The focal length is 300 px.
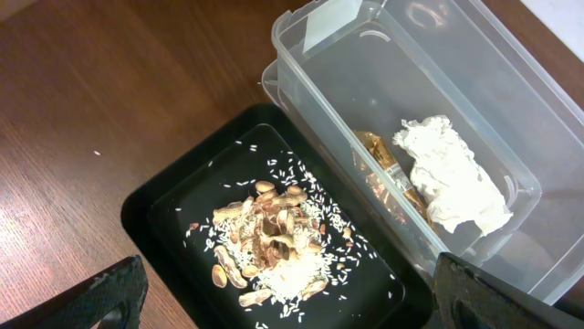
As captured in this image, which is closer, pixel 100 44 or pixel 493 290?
pixel 493 290

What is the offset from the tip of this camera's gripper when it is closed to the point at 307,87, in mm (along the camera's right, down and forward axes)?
(13, -98, 150)

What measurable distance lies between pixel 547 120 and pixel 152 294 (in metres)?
0.43

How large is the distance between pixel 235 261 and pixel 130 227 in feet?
0.36

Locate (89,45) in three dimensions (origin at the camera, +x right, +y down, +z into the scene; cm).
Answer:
(-23.5, -13.9, 33.9)

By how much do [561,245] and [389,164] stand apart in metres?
0.17

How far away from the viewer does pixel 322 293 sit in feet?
1.01

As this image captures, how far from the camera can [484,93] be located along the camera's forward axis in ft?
1.10

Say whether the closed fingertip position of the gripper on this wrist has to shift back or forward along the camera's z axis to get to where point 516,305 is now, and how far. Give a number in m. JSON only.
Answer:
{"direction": "back", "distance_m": 0.033}

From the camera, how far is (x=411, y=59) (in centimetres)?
37.2

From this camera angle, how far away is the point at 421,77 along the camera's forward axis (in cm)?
36.8

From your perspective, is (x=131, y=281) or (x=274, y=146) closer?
(x=131, y=281)

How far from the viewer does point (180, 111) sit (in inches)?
13.11

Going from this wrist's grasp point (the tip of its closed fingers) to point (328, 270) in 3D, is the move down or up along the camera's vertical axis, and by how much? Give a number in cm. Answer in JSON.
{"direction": "down", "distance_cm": 7.7}

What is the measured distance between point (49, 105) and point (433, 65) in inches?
17.65

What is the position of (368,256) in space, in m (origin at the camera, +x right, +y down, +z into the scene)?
(0.081, 0.098, 0.321)

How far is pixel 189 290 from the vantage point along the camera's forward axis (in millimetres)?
294

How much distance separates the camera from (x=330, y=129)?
10.45 inches

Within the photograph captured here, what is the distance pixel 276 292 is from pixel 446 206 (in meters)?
0.20

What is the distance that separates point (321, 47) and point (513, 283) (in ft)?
1.02

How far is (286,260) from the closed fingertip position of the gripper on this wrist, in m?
0.22

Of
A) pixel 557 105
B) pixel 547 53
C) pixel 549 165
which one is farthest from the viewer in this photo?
pixel 547 53

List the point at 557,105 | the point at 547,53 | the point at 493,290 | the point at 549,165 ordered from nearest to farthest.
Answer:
the point at 493,290 < the point at 557,105 < the point at 549,165 < the point at 547,53

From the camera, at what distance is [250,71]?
1.146ft

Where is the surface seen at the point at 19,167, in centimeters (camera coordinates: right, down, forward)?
(-28.6, 0.2, 30.6)

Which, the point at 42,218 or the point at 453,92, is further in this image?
the point at 453,92

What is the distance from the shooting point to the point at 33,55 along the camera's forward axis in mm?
331
